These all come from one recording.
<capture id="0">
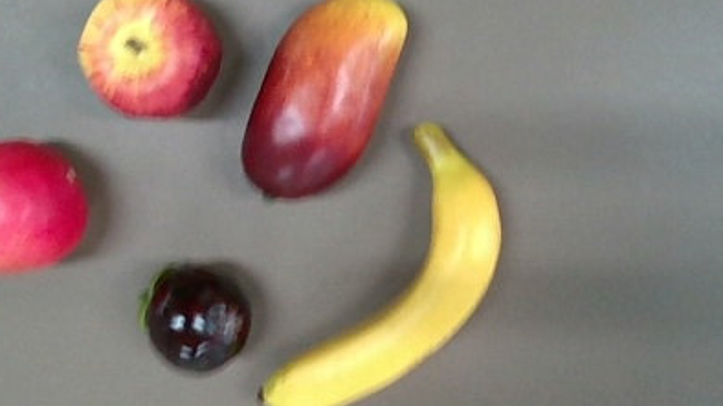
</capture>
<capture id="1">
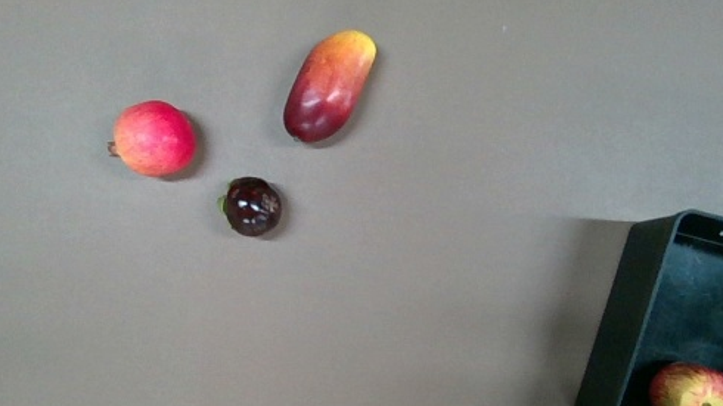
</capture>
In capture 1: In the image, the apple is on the right.
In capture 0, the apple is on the left.
